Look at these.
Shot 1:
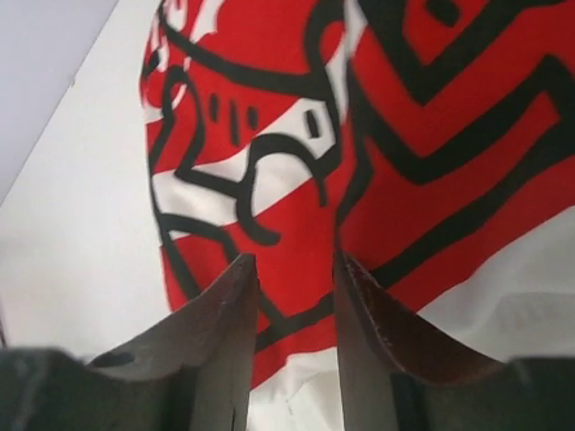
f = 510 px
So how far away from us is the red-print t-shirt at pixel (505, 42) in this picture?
~0.110 meters
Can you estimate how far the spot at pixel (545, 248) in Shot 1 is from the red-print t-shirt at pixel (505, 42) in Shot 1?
~0.054 meters
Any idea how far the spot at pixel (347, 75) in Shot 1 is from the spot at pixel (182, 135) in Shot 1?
~0.092 meters
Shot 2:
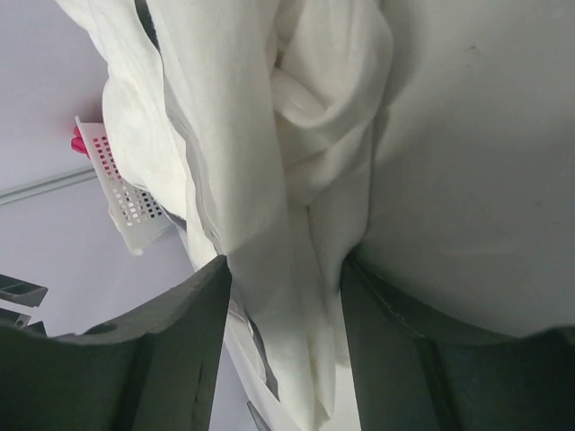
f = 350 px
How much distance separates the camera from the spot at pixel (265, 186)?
~0.102 meters
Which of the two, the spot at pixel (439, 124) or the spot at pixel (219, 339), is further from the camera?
the spot at pixel (219, 339)
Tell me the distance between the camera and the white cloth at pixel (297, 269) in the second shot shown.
~0.124 meters
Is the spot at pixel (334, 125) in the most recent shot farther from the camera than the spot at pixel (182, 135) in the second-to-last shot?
nope
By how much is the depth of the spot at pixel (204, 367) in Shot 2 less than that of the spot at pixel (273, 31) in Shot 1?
0.063 meters
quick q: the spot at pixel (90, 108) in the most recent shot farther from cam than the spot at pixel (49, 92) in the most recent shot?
yep
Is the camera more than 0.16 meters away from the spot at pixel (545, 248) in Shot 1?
nope
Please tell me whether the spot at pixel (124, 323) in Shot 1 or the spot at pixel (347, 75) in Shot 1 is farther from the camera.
the spot at pixel (124, 323) in Shot 1
